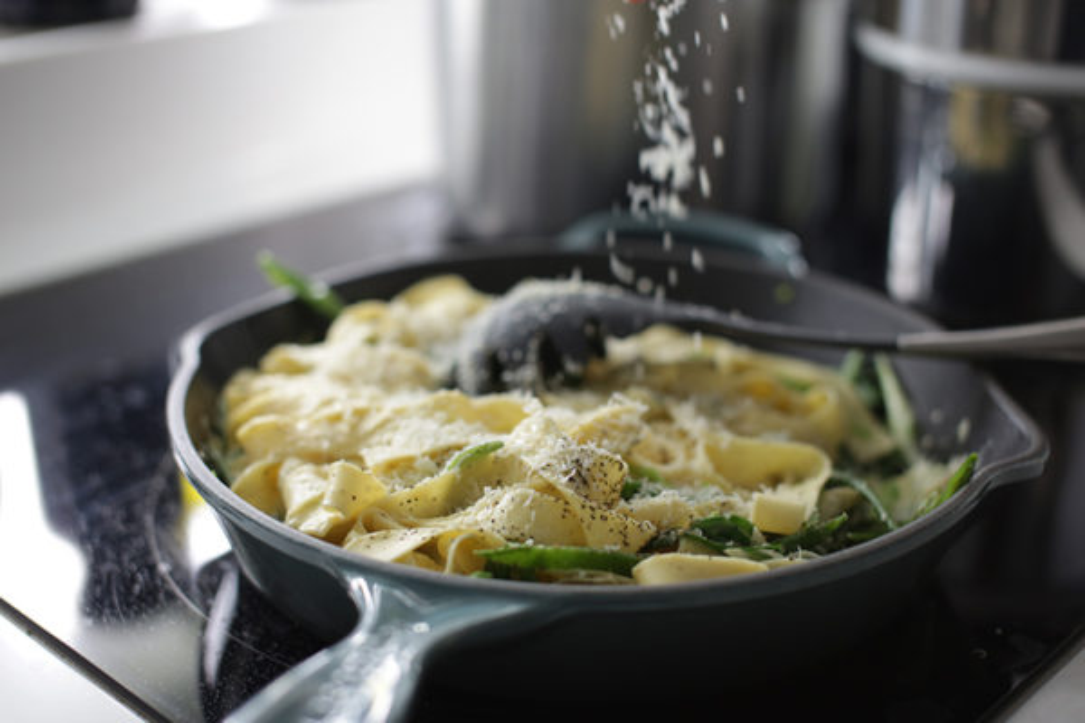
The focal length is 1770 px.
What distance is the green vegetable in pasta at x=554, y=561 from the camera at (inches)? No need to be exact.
Around 21 inches.
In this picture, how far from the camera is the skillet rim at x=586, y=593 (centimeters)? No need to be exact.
Around 49 centimeters.
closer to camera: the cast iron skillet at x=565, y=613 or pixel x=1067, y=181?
The cast iron skillet at x=565, y=613.
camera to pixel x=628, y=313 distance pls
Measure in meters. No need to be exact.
Around 0.71 meters.
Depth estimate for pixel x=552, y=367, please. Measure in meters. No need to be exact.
Around 0.70 meters.
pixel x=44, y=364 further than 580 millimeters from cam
Yes.
